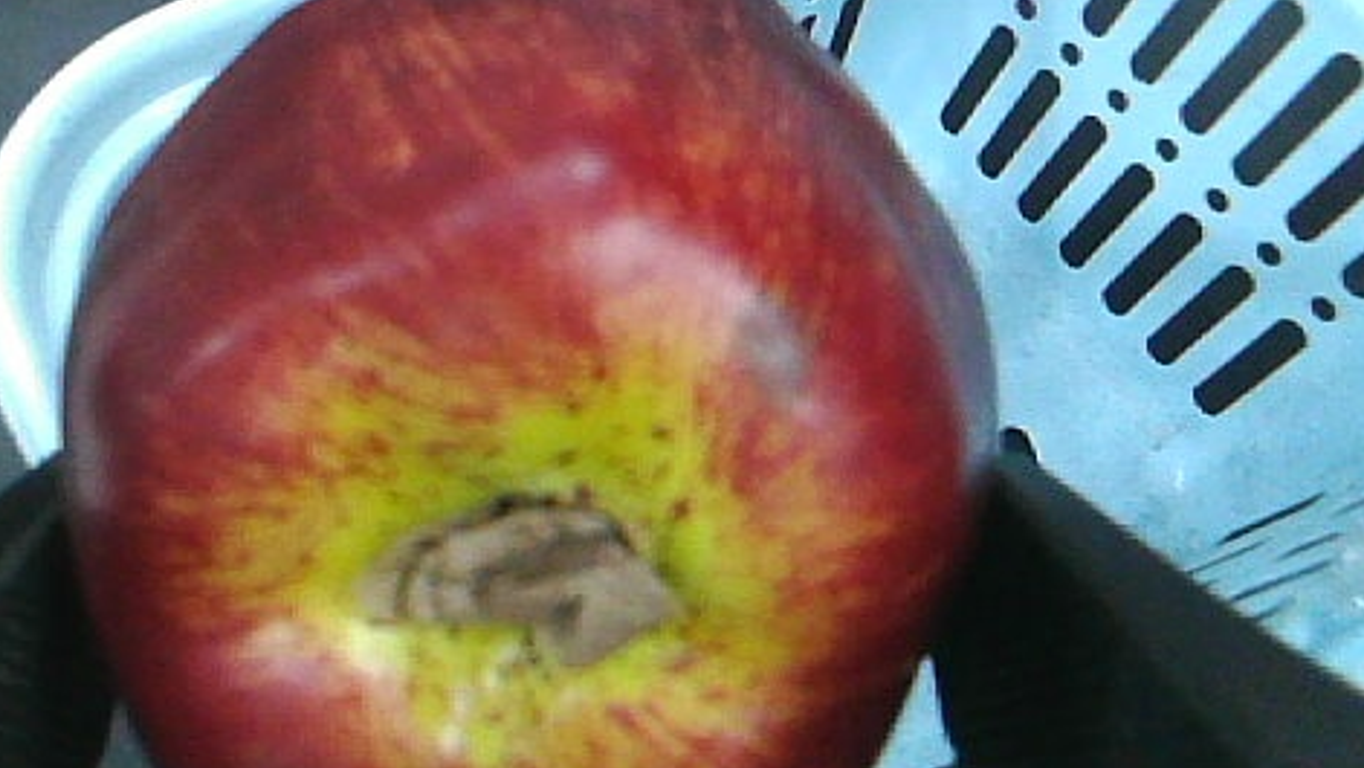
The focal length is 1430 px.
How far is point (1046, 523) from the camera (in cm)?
10.3
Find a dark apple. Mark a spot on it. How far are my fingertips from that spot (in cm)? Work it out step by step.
Where the fingertips would meet: pixel (539, 560), depth ≈ 12.0 cm
Dark apple: pixel (531, 369), depth ≈ 9.0 cm
Forward = object depth - fingertip depth = 9.0 - 12.0 = -3.0 cm
Right of the fingertips ≈ -0.1 cm
Down from the fingertips ≈ -1.9 cm
Straight-line distance = √(forward² + right² + down²) = √((-3.0)² + (-0.1)² + (-1.9)²) = 3.6 cm
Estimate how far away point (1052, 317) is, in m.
0.421
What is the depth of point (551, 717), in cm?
9.4
